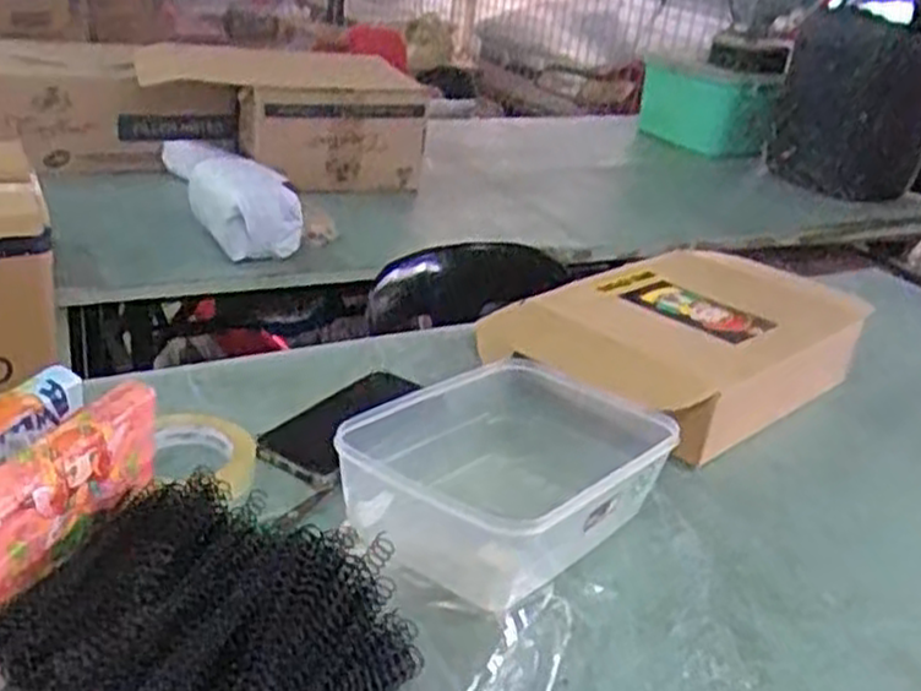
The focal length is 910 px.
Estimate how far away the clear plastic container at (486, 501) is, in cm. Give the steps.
Edge pixels: (334, 443), (678, 443)
True size ≈ 24.3 cm
Size in pixels = 678 - 334 = 344 px
Distance = focal length · true size / size in pixels = 910 · 24.3 / 344 = 64.3 cm
